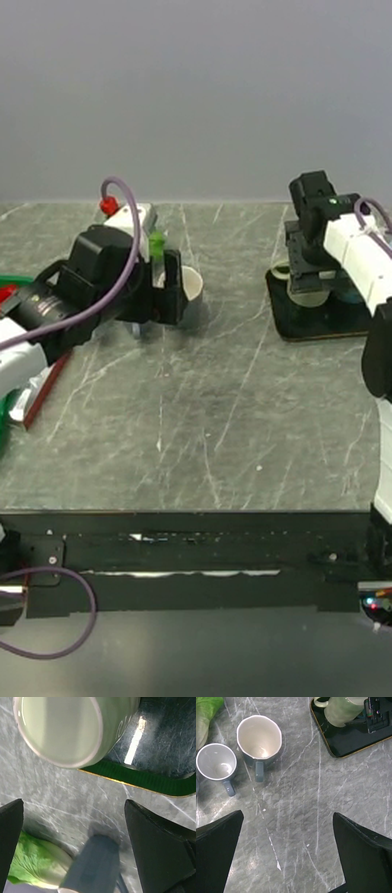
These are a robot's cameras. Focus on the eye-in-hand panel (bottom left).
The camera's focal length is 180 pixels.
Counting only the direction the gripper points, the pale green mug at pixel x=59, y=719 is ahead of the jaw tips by 2.6 cm.
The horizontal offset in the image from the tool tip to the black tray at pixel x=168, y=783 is 10.7 cm right.
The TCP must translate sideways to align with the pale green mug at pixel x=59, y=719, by 0.9 cm left.
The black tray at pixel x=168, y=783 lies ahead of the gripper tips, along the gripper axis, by 5.0 cm.
